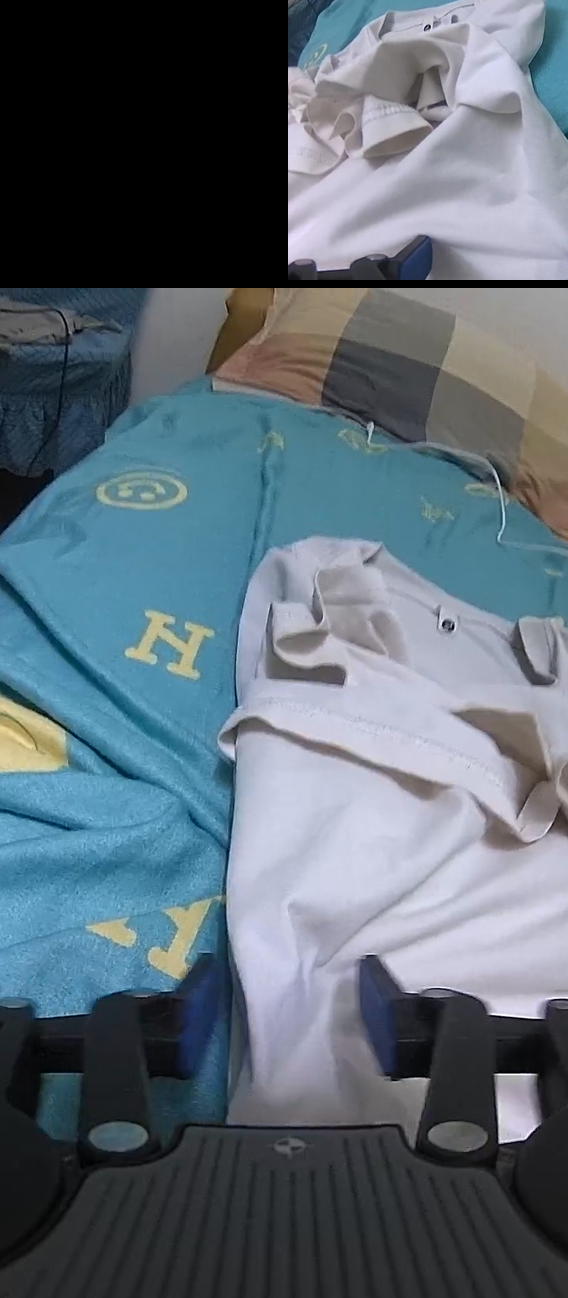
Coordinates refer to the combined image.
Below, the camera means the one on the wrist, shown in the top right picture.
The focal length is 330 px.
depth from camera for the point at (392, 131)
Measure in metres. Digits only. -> 0.163
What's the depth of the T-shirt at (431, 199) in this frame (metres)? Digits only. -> 0.151
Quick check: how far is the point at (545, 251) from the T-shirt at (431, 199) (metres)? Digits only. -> 0.056
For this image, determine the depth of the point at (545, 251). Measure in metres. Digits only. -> 0.128
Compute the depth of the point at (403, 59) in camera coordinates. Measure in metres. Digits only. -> 0.173
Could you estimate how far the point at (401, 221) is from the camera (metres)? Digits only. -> 0.152
